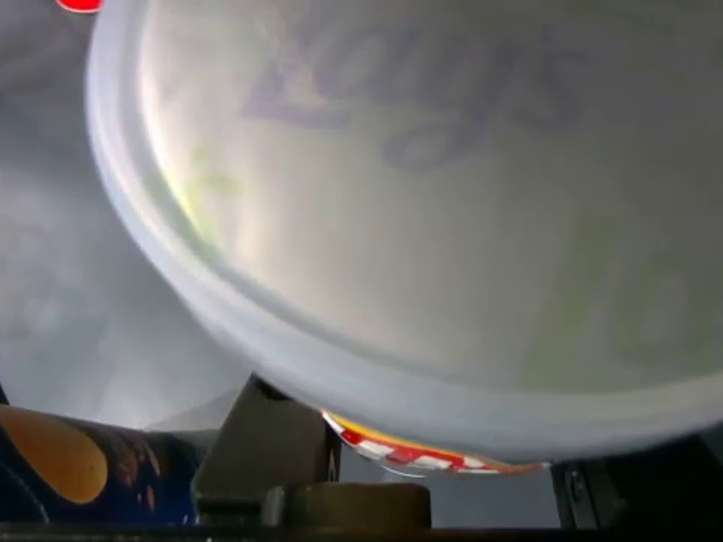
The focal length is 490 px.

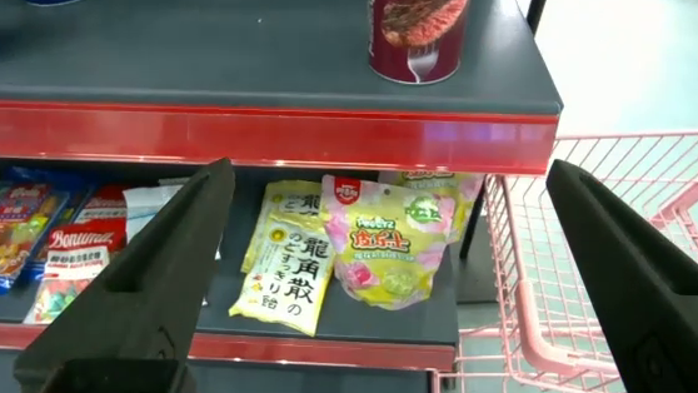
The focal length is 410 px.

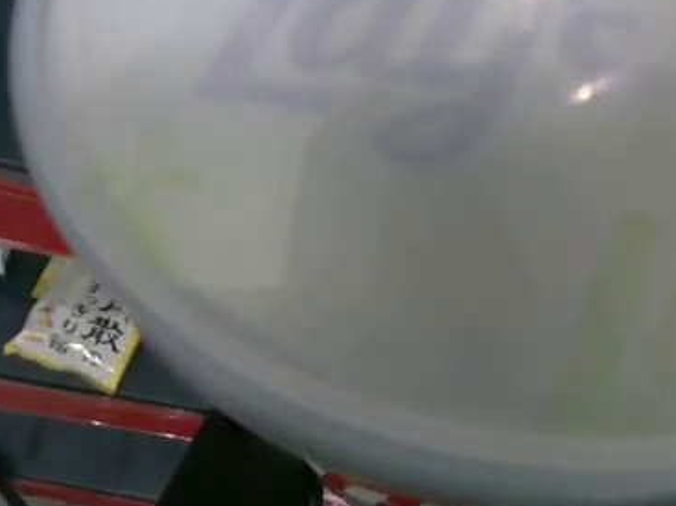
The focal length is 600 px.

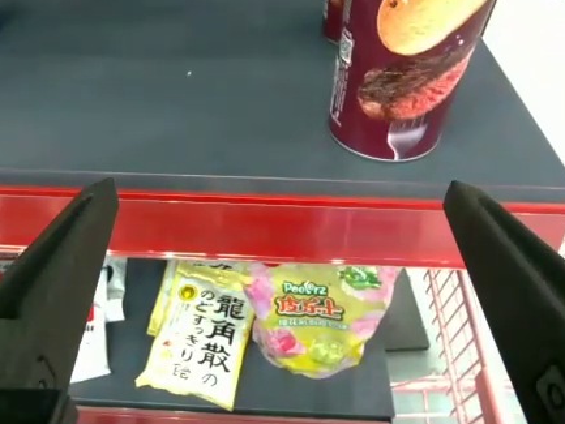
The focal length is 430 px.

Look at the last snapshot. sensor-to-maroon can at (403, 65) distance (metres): 0.206
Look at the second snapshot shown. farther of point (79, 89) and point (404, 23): point (79, 89)
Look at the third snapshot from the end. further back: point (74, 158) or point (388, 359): point (388, 359)
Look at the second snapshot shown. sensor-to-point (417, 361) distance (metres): 0.603
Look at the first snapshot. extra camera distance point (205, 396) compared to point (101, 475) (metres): 0.085
